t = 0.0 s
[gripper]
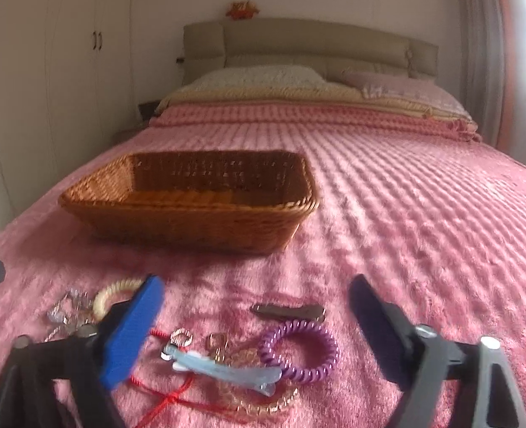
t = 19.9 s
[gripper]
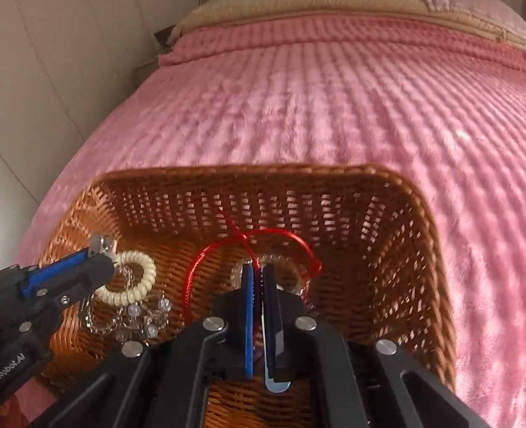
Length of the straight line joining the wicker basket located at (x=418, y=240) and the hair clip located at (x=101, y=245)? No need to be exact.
18 cm

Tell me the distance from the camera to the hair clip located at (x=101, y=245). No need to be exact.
13 cm

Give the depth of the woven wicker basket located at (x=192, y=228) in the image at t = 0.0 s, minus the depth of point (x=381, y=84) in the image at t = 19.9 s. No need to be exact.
-13 cm

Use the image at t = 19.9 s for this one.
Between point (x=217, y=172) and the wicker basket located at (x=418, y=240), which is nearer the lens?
the wicker basket located at (x=418, y=240)

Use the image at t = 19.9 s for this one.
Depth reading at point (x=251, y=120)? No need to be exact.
34 cm

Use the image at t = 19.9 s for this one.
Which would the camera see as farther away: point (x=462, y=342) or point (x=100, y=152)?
point (x=100, y=152)

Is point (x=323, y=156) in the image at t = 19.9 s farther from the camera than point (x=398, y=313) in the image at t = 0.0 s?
yes

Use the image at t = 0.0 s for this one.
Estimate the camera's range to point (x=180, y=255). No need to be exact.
25 cm

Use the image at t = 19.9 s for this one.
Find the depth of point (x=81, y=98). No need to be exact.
97 cm

